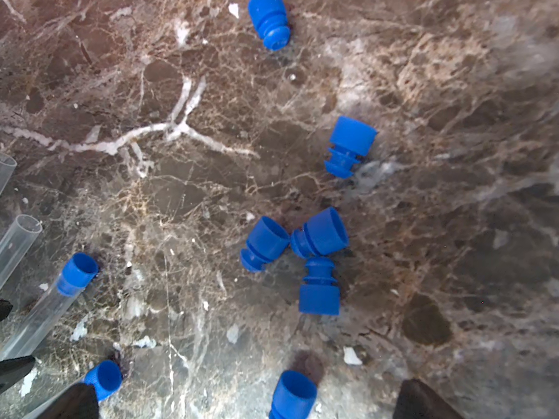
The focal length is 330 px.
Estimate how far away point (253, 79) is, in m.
0.159
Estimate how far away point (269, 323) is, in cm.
14.6
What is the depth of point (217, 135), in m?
0.164
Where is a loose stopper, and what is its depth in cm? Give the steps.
Location: (293, 403)
Opposite edges: (272, 396), (310, 412)
Size in pixels = sqrt((310 - 272)**2 + (412 - 396)**2) = 41 px
Physical size ~ 1.5 cm
Depth = focal length * physical size / size in pixels = 330 * 1.5 / 41 = 12.1 cm
